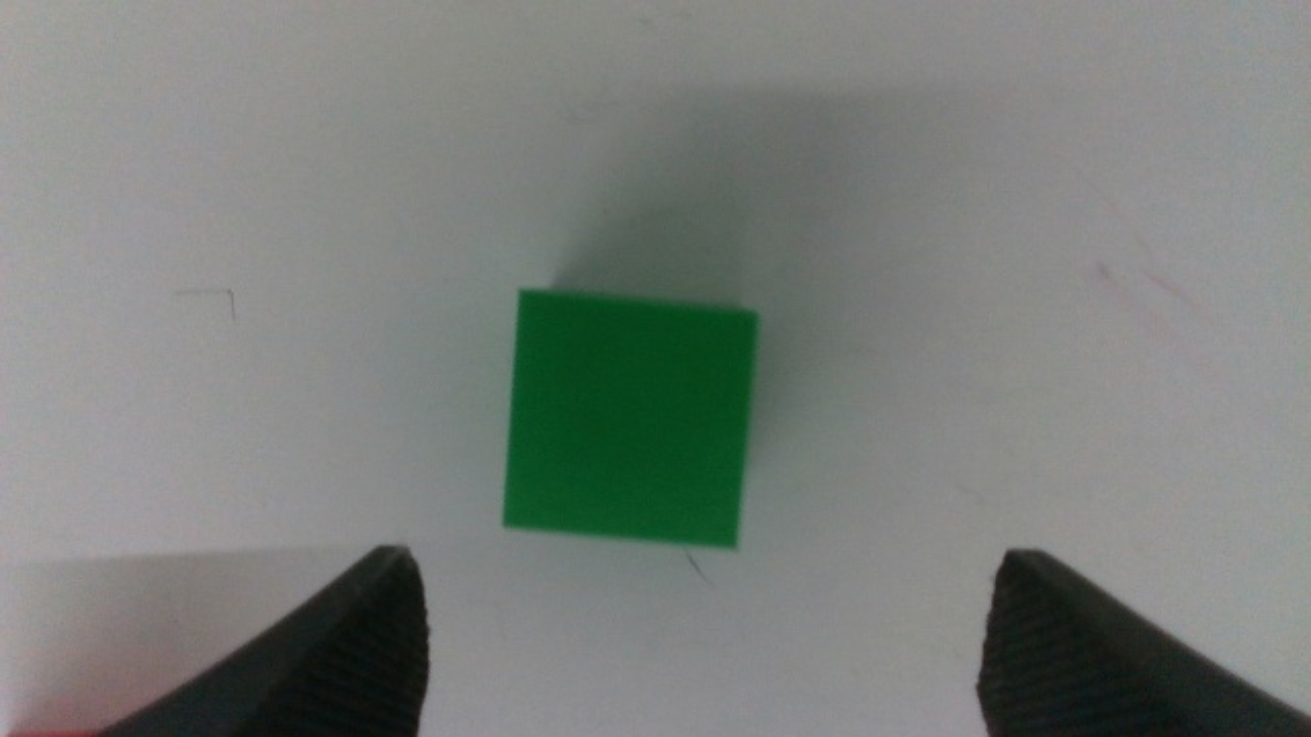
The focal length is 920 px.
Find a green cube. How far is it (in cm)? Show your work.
Location: (629, 408)
Edge pixels: (617, 534), (639, 300)
Size in pixels = √((639 - 617)² + (534 - 300)²) = 235 px
Real size ≈ 4.8 cm
Depth = focal length × real size / size in pixels = 920 × 4.8 / 235 = 18.8 cm
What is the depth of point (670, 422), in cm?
18.7
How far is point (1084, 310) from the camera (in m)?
0.23
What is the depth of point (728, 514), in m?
0.20
